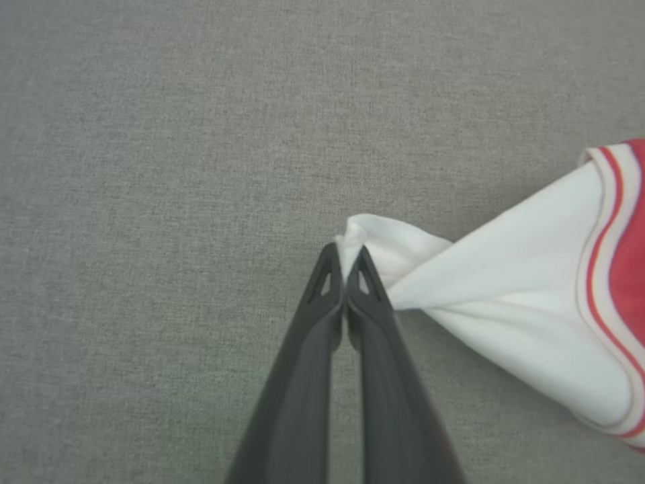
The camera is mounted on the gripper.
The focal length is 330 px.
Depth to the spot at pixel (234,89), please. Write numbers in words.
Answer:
nineteen centimetres
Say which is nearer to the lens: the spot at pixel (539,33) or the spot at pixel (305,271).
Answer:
the spot at pixel (305,271)
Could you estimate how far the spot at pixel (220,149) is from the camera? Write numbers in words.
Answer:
eighteen centimetres
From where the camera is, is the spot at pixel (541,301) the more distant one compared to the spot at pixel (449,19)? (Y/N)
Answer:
N
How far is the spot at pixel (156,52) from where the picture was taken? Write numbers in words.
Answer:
nineteen centimetres
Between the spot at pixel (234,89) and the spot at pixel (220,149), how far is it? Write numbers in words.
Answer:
four centimetres
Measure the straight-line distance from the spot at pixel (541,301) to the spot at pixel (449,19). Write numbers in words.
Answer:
nineteen centimetres
